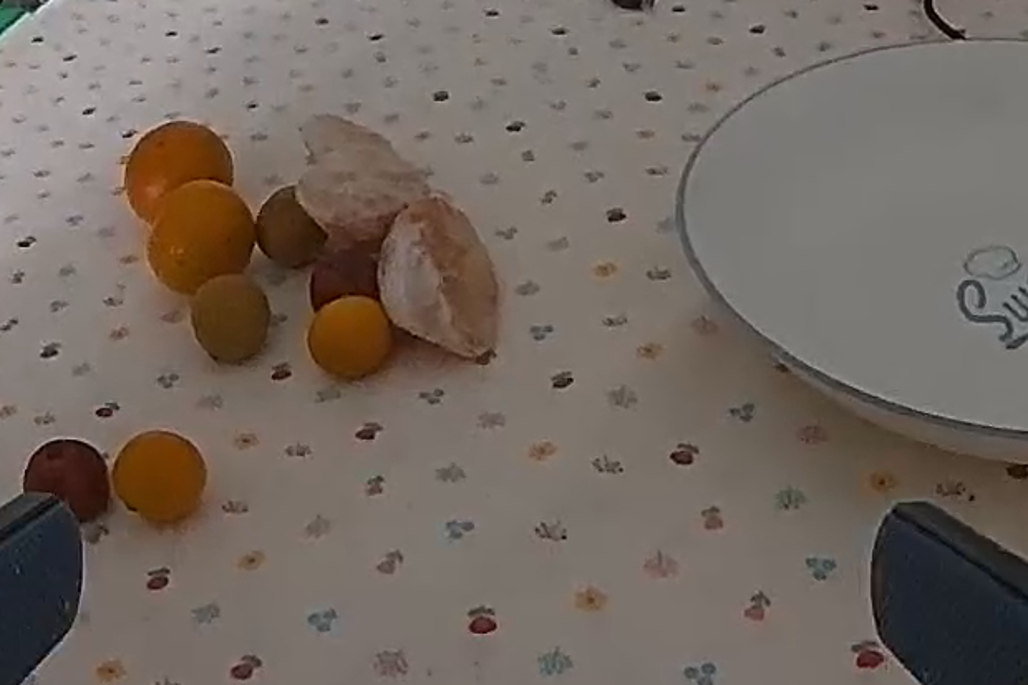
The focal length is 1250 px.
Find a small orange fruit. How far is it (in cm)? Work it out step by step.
Position in the image: (181, 153)
Edges: (124, 188), (221, 141)
Span in the image = sqrt((221 - 124)^2 + (188 - 141)^2) = 108 px
Actual span ≈ 4.1 cm
Depth = focal length * actual span / span in the image = 1250 * 4.1 / 108 = 47.5 cm
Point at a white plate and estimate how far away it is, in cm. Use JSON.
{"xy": [1010, 249], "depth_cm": 36.5}
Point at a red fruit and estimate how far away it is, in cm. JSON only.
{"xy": [52, 460], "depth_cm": 33.3}
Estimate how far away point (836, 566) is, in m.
0.281
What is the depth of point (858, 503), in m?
0.297
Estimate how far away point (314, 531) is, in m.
0.318
